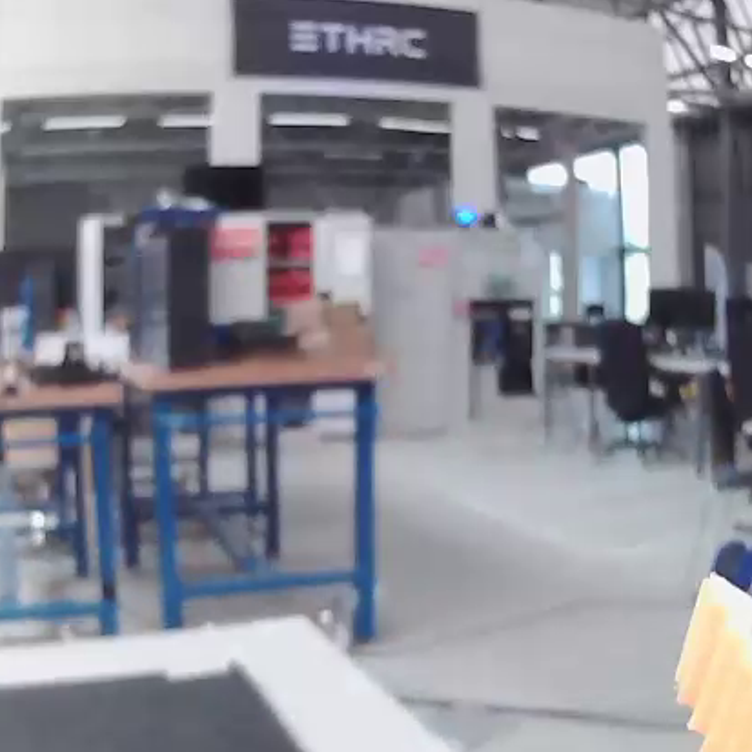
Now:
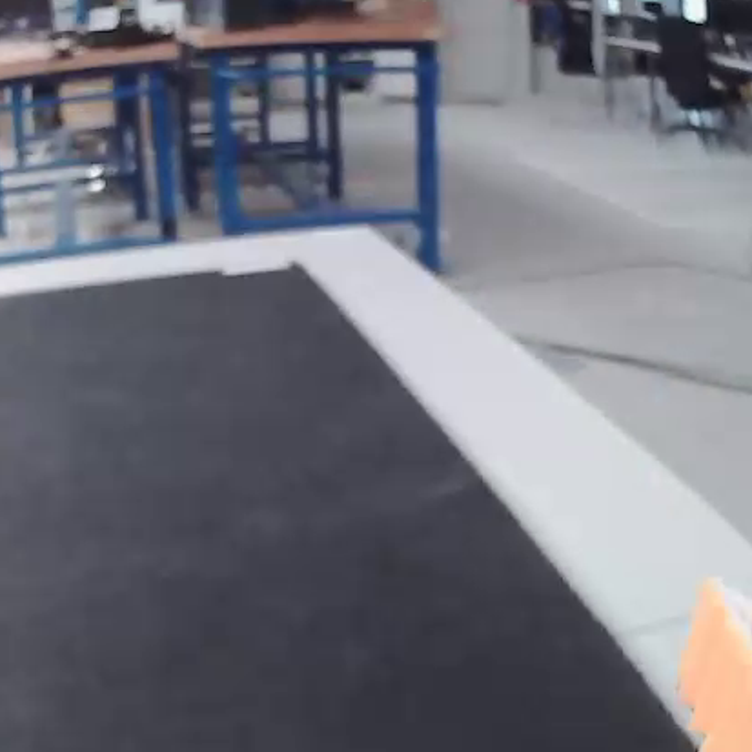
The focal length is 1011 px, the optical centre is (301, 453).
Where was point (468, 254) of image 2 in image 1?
[406, 611]
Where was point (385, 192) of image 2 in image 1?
[322, 548]
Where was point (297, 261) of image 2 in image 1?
[238, 663]
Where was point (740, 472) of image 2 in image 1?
out of view
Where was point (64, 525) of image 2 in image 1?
out of view
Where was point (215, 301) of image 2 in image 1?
[160, 706]
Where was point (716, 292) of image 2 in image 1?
[655, 618]
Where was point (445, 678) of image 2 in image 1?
out of view
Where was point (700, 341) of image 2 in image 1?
[639, 671]
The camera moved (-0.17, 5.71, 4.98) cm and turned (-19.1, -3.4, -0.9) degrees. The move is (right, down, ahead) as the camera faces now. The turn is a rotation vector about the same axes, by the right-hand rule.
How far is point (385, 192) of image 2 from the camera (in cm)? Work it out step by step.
Same point in image 1: (322, 548)
Lens distortion: too large to triangulate
Depth ≈ 412.1 cm
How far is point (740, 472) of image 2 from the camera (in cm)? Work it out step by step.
Same point in image 1: out of view, so can't triangulate
Depth ≈ 192.4 cm
